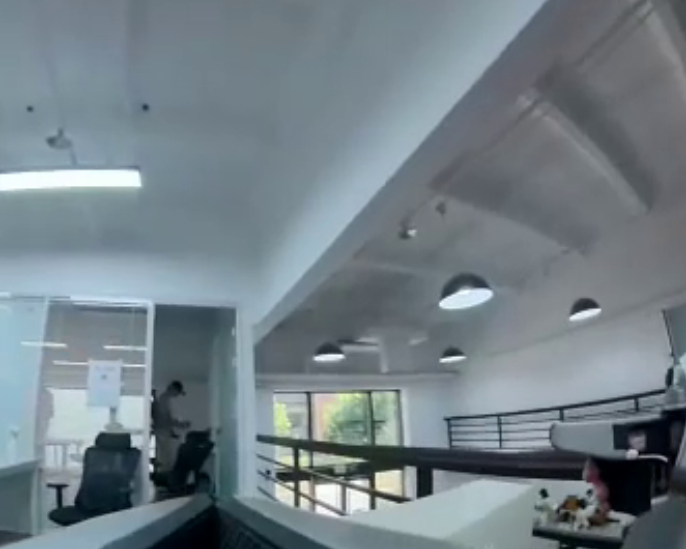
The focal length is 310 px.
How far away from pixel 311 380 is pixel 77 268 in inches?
186.87

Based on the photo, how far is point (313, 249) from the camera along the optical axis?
219.3 cm

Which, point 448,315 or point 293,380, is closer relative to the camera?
point 293,380

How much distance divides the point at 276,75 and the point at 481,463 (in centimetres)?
285.4

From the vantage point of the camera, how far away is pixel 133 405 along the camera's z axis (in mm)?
2192

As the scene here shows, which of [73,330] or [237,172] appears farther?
[237,172]

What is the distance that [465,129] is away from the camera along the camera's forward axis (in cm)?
132.7

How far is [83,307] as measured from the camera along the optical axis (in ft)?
7.61

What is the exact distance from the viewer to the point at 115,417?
205.2 centimetres

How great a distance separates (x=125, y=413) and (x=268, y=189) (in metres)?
2.66

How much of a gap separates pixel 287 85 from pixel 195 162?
1.16 metres

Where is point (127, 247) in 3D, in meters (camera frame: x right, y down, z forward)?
(-2.205, -0.388, 2.806)

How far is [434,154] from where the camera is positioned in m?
1.44

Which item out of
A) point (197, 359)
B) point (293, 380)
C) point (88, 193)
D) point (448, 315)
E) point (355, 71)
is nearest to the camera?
point (355, 71)

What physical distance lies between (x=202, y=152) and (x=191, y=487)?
12.001ft

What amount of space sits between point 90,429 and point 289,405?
4.32 m

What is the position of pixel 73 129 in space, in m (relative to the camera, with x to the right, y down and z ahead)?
(-2.226, -1.492, 2.089)

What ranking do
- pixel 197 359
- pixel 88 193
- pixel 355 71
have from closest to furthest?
pixel 355 71
pixel 88 193
pixel 197 359

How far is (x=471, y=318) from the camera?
7.24 metres

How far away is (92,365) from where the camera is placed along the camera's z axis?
2.13m

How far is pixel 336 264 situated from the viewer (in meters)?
2.19

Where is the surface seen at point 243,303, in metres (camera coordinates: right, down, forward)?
(-1.033, 0.289, 3.216)

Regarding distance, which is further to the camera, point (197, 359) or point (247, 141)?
point (197, 359)
